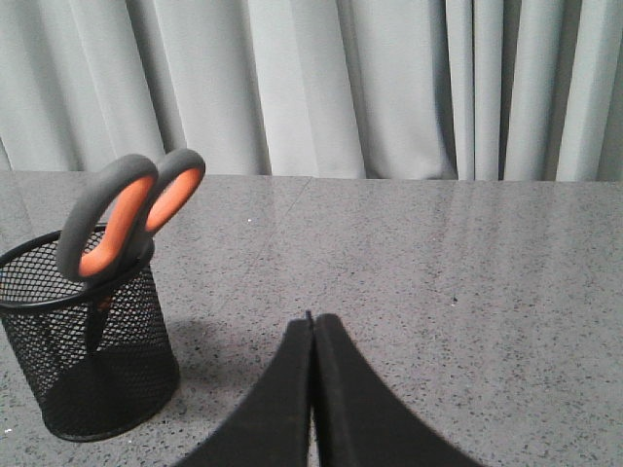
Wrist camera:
Input: How far does point (566, 33) lie from the point of view of this shot, in cm? Leave out the unit.
Output: 52.1
Input: Find the distance between point (379, 293) and the camera. [cm] Leave out the unit.
Output: 38.1
Input: which one is more distant point (130, 169) or point (555, 30)
Output: point (555, 30)
Input: Camera distance of point (222, 106), in cm? Leave out the unit.
Output: 63.3
Input: how far point (482, 83) from point (422, 284)
[cm] Leave out the unit.
Output: 27.7
Input: Tell me: point (482, 83) or point (422, 284), which is nearer the camera?
Output: point (422, 284)
Input: How far does point (566, 33) sit from point (379, 293), in cm? Leave out the unit.
Output: 36.9
